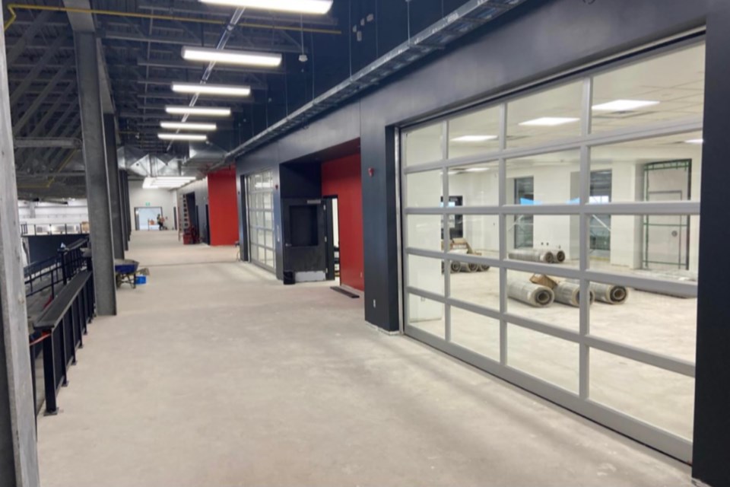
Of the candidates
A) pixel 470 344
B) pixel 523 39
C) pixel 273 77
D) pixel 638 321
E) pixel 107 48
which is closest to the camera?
pixel 523 39

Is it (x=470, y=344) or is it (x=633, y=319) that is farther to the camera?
(x=633, y=319)

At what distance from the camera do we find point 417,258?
6617mm

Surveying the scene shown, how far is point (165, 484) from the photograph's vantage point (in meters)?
3.22

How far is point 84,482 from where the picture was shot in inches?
129

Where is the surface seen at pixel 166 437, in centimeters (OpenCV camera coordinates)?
(-157, 153, 390)

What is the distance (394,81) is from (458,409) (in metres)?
4.00

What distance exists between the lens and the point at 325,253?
1200cm

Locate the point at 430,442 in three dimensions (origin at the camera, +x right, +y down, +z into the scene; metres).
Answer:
(0.49, 1.49, 3.71)

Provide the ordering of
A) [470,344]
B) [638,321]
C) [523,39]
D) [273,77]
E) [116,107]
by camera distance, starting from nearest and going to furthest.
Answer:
[523,39]
[470,344]
[638,321]
[273,77]
[116,107]

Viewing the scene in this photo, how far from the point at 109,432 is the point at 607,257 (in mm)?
4763

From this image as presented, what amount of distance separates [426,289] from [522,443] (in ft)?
9.73

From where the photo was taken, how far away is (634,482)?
3.09m

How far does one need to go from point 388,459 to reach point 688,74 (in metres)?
4.50

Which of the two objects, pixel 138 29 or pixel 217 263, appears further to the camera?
pixel 217 263

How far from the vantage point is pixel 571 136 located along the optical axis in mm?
4062

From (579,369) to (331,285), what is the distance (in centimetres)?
768

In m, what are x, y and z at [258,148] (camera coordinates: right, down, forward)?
(-2.85, -2.56, 13.27)

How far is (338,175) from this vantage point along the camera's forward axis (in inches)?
433

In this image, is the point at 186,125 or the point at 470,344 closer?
the point at 470,344

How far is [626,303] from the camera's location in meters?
7.82

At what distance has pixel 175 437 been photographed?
3883 mm

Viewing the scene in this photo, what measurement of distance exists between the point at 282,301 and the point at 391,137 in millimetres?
4284
